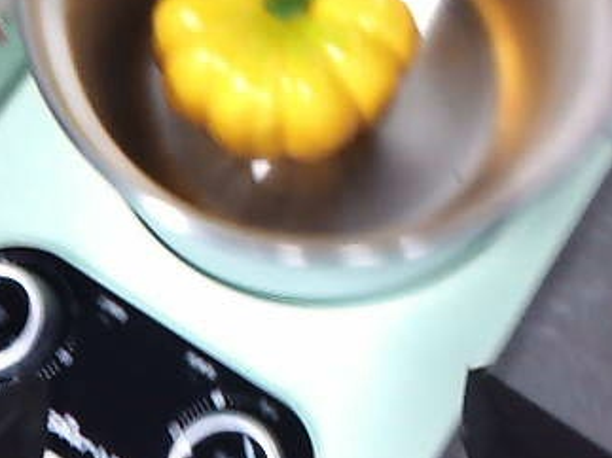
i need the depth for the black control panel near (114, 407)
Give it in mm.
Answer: 264mm
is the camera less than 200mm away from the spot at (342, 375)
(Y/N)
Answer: N
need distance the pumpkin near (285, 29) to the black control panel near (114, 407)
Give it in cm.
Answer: 12.7cm
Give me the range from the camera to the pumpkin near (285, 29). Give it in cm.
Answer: 23.9cm
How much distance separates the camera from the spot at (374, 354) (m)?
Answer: 0.270m
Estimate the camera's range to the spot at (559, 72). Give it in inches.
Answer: 9.0in
